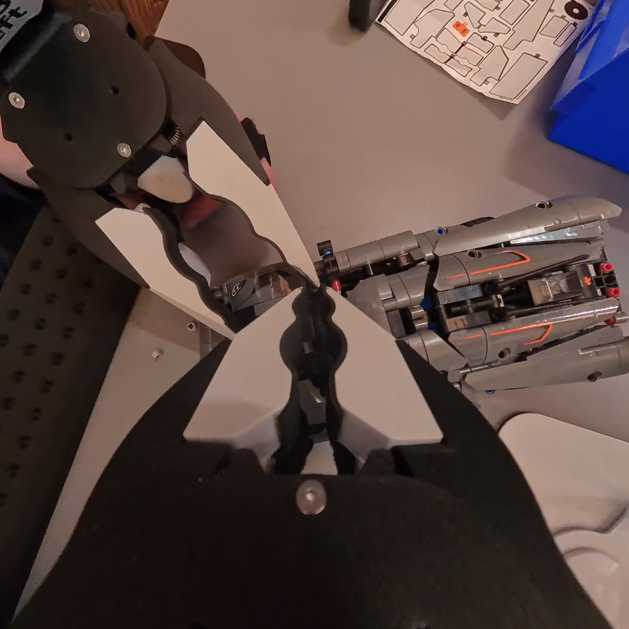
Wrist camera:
Guess how far pixel (334, 297) is from the lens.
Answer:
11.9 centimeters
closer to camera: the sticker sheet near (476, 44) or the black perforated mat near (34, 306)?
Answer:
the black perforated mat
How far is pixel (493, 358) from where the picture was taken?
Answer:
15.9 centimeters
Can you tell how far pixel (315, 430) is from the camera?
Answer:
16.7 centimeters
